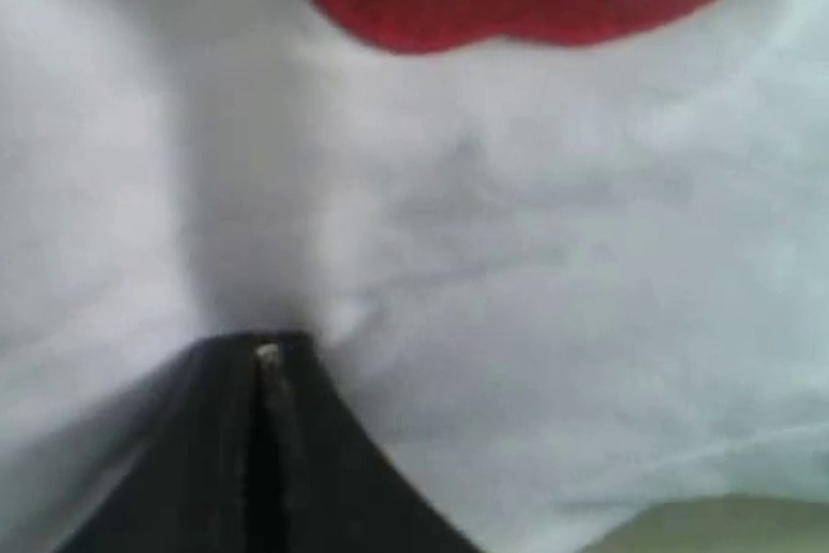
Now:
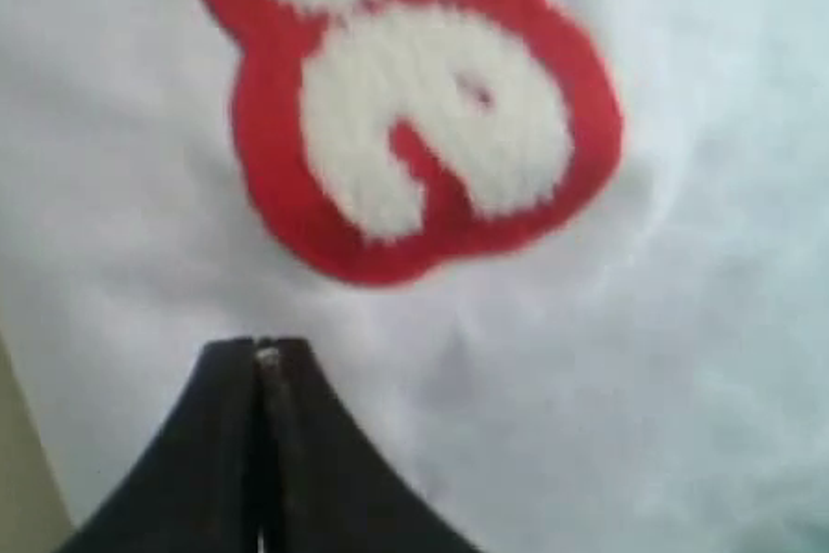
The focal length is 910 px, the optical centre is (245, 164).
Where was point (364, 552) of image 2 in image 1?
on the gripper
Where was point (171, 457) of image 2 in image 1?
on the gripper
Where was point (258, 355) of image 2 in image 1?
on the gripper
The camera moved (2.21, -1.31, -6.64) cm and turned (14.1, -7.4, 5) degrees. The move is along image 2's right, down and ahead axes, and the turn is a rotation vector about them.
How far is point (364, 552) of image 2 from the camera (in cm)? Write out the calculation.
In image 1: it moves with the camera, so can't triangulate
Depth by eye ~ 7.0 cm
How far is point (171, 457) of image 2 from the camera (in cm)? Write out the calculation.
In image 1: it moves with the camera, so can't triangulate
Depth by eye ~ 8.7 cm
